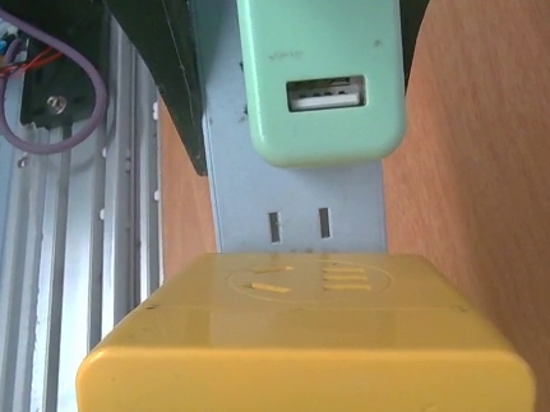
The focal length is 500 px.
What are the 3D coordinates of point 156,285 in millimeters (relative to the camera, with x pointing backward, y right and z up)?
(-321, -75, -51)

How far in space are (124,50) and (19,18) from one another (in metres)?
0.074

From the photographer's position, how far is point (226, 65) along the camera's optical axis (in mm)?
124

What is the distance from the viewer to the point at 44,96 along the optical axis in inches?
15.59

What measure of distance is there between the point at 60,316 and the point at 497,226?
274 millimetres

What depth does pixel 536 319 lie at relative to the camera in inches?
9.51

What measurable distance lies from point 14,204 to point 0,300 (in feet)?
0.236

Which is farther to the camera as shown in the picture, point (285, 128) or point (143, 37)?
point (143, 37)

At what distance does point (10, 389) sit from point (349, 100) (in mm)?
321

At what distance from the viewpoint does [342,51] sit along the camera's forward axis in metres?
0.080

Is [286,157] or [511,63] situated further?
[511,63]

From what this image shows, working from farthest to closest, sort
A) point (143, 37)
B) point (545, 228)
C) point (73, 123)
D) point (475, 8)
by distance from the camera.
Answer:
1. point (73, 123)
2. point (475, 8)
3. point (545, 228)
4. point (143, 37)

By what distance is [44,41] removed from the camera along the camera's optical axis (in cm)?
39.2

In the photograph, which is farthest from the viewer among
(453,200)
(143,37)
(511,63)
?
(511,63)

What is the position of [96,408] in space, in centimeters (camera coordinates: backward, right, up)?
(-6.4, -2.3, -2.6)

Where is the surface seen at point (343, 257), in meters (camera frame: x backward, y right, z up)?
(-0.119, 0.016, -0.012)

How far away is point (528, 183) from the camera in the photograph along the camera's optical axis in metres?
0.270

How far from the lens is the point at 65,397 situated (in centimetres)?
30.4

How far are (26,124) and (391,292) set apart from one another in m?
0.382

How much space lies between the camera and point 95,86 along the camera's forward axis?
0.377 metres

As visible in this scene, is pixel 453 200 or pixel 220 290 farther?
pixel 453 200

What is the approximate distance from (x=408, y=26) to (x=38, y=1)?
34.3 cm

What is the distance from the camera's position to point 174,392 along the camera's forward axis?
0.063m
